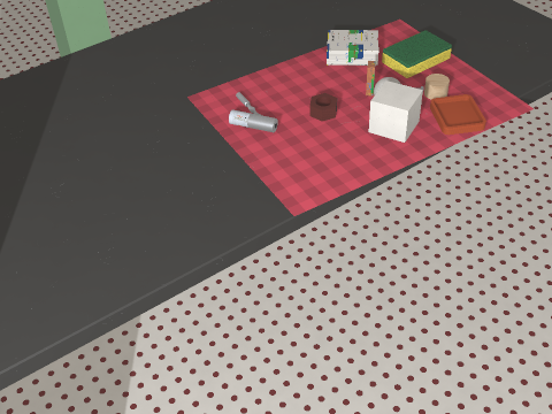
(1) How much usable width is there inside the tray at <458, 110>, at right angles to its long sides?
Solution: 0.05 metres
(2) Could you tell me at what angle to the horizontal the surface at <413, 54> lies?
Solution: 1°
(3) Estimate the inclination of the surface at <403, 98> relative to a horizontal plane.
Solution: 0°
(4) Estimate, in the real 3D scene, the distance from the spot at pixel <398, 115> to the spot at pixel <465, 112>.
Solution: 0.13 metres
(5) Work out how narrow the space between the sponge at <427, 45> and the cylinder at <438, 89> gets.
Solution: 0.04 metres
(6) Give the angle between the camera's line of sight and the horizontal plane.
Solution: 44°
